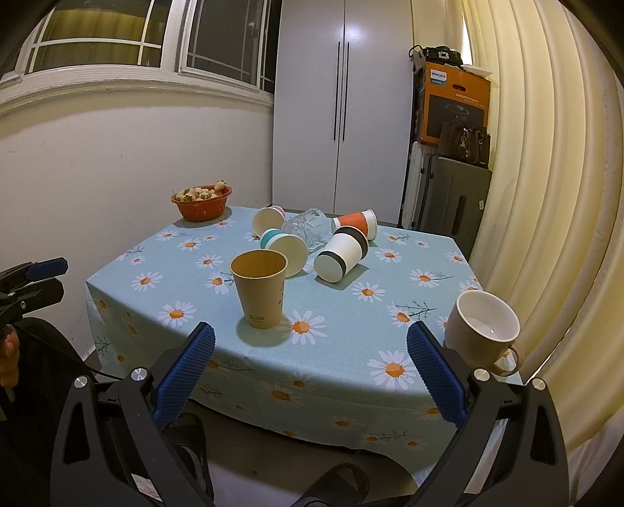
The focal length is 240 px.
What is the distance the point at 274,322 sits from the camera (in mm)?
306

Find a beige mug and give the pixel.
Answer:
(481, 332)

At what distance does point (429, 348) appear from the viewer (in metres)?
0.084

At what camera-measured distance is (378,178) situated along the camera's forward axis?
5.319 ft

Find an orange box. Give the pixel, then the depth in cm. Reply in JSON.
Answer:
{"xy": [456, 101], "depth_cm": 98.0}

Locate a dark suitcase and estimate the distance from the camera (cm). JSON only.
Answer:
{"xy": [452, 194], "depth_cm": 106.3}

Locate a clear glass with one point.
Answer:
(306, 226)

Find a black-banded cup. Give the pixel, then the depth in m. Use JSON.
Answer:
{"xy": [341, 254], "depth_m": 0.385}

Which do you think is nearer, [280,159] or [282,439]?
[282,439]

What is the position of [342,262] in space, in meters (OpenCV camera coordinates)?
(0.053, 0.005, 0.379)

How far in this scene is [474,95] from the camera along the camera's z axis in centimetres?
90.9

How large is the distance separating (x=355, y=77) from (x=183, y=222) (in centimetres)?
151.0

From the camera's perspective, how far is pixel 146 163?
0.706 metres

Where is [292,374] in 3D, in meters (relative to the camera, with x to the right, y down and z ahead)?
(-0.019, 0.131, 0.250)

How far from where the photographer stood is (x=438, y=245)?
56.2 centimetres

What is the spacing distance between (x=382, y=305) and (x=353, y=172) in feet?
4.873

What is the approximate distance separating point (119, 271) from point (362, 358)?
0.492 metres

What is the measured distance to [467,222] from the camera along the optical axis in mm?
1095

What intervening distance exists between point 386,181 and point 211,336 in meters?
1.734

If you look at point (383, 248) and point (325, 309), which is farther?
point (383, 248)

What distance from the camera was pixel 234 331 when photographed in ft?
0.972

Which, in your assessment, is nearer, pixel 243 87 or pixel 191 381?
pixel 191 381
